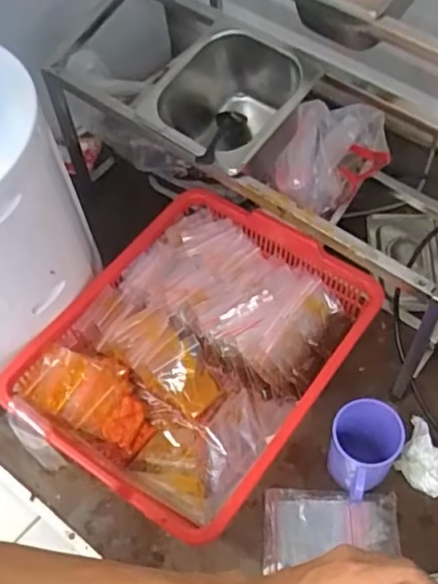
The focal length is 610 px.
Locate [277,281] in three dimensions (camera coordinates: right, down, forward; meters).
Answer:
(0.079, -0.011, 0.804)

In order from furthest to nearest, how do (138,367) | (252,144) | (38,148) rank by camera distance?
1. (138,367)
2. (252,144)
3. (38,148)

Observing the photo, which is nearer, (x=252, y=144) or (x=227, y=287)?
(x=252, y=144)

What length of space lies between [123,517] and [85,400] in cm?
14.7

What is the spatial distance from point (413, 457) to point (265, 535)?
19.5 cm

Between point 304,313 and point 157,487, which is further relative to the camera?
point 304,313

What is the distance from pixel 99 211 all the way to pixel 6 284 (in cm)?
34.0

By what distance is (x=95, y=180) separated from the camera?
3.276 ft

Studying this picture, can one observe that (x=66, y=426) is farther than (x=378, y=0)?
Yes

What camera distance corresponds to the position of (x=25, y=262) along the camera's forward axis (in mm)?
664

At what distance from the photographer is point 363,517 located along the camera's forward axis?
0.674 metres

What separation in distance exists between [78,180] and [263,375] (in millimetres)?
477

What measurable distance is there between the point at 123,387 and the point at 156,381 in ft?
0.140

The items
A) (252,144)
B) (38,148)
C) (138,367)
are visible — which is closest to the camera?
(38,148)

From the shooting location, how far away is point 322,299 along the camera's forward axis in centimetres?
79.7

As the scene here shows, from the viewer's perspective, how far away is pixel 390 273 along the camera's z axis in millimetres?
613

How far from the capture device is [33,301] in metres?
0.698

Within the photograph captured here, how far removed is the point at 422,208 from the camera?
90.5 centimetres

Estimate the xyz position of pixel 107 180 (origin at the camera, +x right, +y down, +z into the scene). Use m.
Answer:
(-0.169, -0.168, 0.969)

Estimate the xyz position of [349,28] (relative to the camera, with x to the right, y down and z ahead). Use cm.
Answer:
(14.7, -29.0, 69.9)

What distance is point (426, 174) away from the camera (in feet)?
3.184

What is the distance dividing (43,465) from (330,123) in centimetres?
58.6

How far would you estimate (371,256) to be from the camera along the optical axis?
2.015ft
